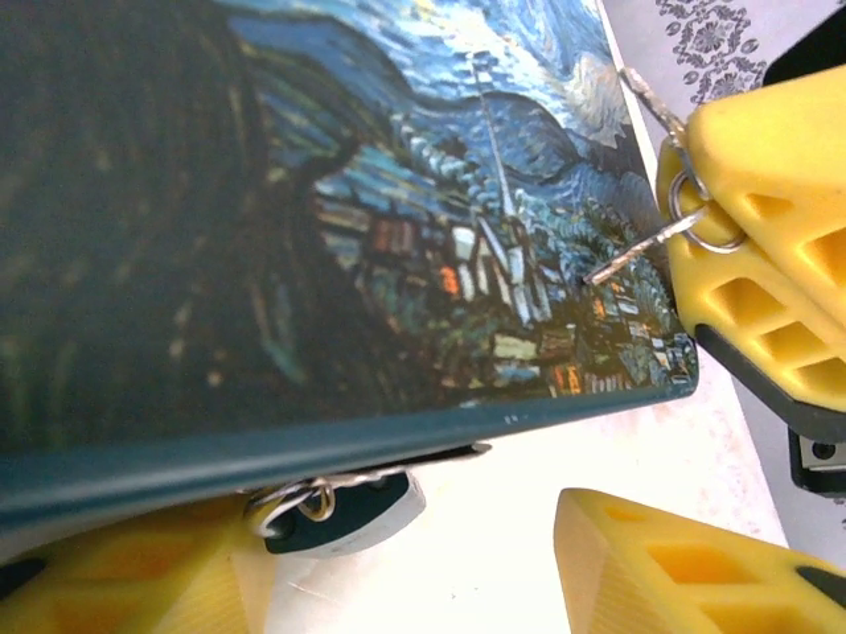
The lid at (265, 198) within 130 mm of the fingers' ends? Yes
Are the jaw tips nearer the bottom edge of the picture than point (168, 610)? No
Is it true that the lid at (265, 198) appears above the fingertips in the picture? Yes
